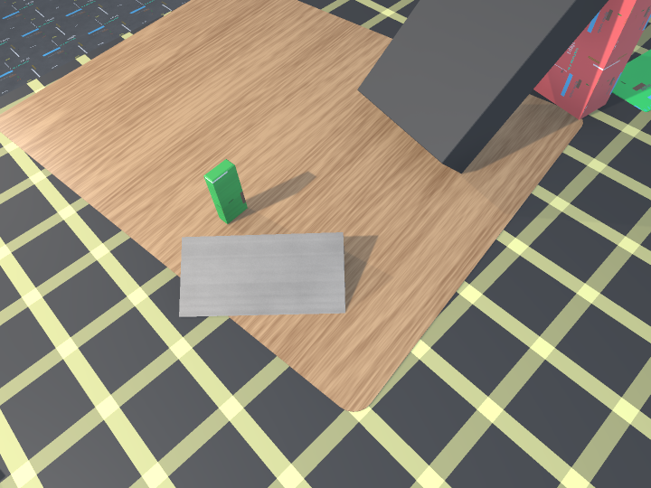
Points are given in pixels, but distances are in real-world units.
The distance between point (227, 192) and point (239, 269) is 2.3 in.
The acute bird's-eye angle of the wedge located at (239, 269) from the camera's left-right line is 0 deg.
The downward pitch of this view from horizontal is 55 deg.
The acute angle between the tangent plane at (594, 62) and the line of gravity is 0 deg.
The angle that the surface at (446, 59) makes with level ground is 43 deg.
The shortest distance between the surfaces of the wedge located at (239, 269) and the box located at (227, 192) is 1.1 in.
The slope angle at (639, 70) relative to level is 0 deg.
